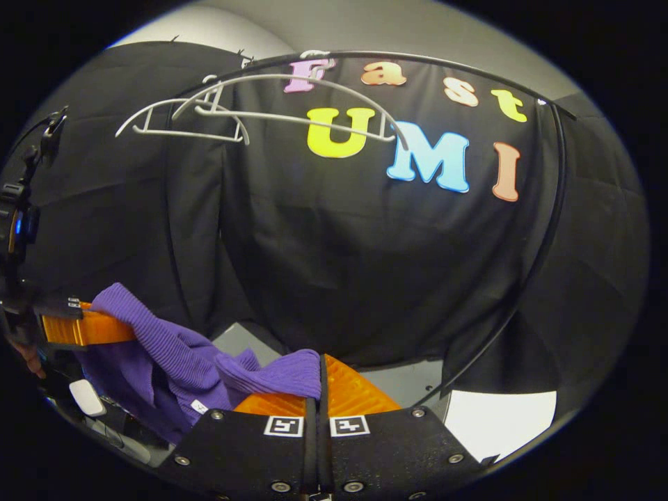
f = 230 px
Question: Camera distance of the spot at (x=303, y=210) in mm?
Answer: 1029

Question: Roughly how far is the spot at (x=172, y=244) from the spot at (x=284, y=156) in the actual scene in mm?
Answer: 823

Question: How far off is the spot at (x=183, y=219) from whoever took this picture in mm?
Answer: 1082

Question: Looking at this photo, what's the depth of the spot at (x=234, y=150) in mm?
Answer: 1088

Question: Could you tell me how far apart the spot at (x=418, y=222) and the spot at (x=234, y=150) really are in mm?
Answer: 1089

Question: i need the depth for the spot at (x=418, y=222)
In mm, please.
Answer: 909

Question: Would you say the spot at (x=426, y=237) sits under 500 mm away from the camera? (Y/N)
Answer: N

Question: Tell me the distance from the viewpoint to the spot at (x=284, y=156). In mm, please.
Answer: 1009

